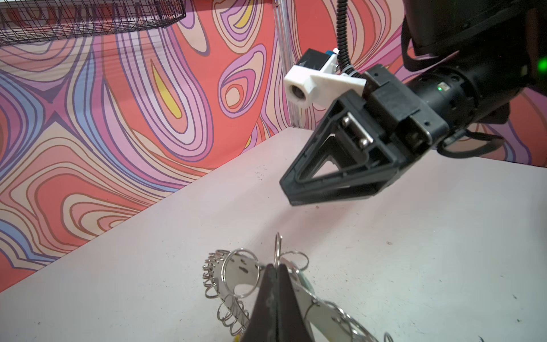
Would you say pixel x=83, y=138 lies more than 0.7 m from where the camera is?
nope
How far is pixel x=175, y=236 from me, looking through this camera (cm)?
41.8
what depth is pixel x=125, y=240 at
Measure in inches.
17.5
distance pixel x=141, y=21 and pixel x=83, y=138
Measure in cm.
29.7
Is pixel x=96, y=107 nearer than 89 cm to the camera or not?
yep
